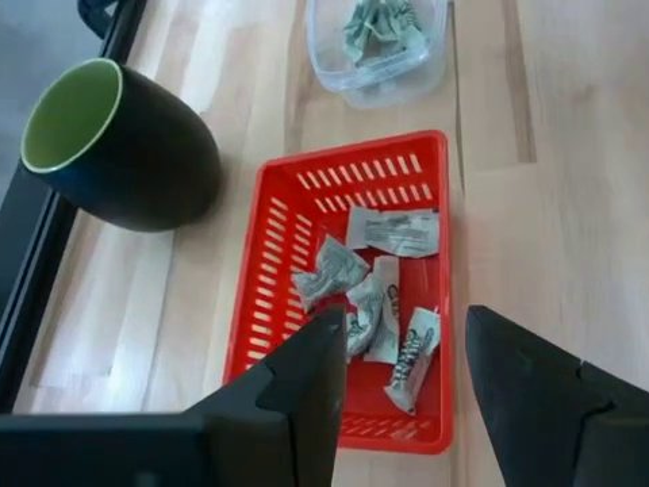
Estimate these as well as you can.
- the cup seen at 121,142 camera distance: 0.274 meters
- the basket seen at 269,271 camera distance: 0.254 meters
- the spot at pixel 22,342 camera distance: 0.379 meters
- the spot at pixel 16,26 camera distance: 2.922 meters
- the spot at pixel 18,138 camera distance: 2.362 meters
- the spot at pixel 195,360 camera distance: 0.304 meters
